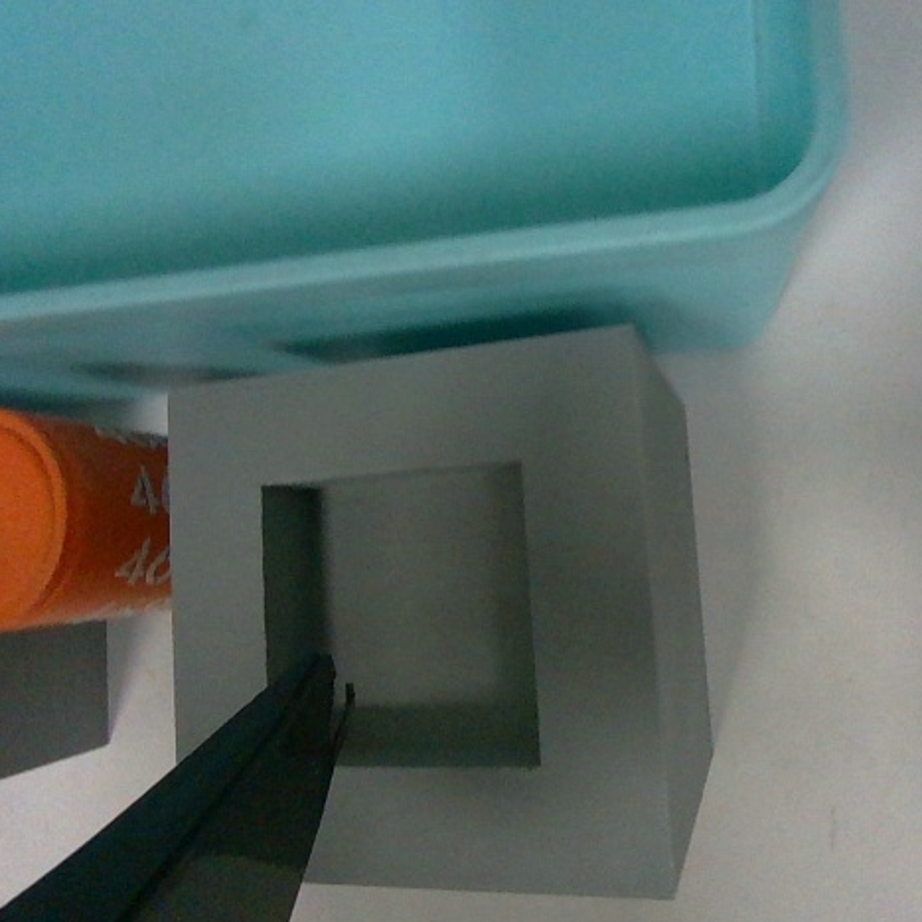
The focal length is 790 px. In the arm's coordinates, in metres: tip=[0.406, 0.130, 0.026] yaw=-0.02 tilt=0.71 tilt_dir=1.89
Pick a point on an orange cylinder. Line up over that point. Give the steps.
Orange cylinder: pixel (46, 508)
Where the gripper would land: (652, 646)
Offset right in the picture ~ -0.123 m
Offset up in the picture ~ 0.024 m
Picture right, in the arm's axes = (cos(yaw), sin(yaw)) = (cos(-0.02), sin(-0.02)) = (1.000, -0.020)
Picture up, in the arm's axes = (-sin(yaw), cos(yaw)) = (0.020, 1.000)
Move = offset right * picture right + offset up * picture up = -0.123 * (1.000, -0.020) + 0.024 * (0.020, 1.000) = (-0.123, 0.026) m
New position = tip + move = (0.406, 0.130) + (-0.123, 0.026) = (0.283, 0.156) m
Length of the move = sqrt((-0.123)**2 + 0.026**2) = 0.126 m
Lined up before the move (within 0.02 m)? 0.126 >= 0.02, so no
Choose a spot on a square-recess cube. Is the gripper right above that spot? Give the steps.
Square-recess cube: pixel (462, 522)
Where the gripper would land: (652, 646)
Offset right in the picture ~ -0.039 m
Offset up in the picture ~ 0.021 m
Picture right, in the arm's axes = (cos(yaw), sin(yaw)) = (cos(-0.02), sin(-0.02)) = (1.000, -0.020)
Picture up, in the arm's axes = (-sin(yaw), cos(yaw)) = (0.020, 1.000)
Move = offset right * picture right + offset up * picture up = -0.039 * (1.000, -0.020) + 0.021 * (0.020, 1.000) = (-0.039, 0.022) m
New position = tip + move = (0.406, 0.130) + (-0.039, 0.022) = (0.367, 0.152) m
Length of the move = sqrt((-0.039)**2 + 0.022**2) = 0.045 m
Lined up (within 0.02 m)? 0.045 >= 0.02, so no
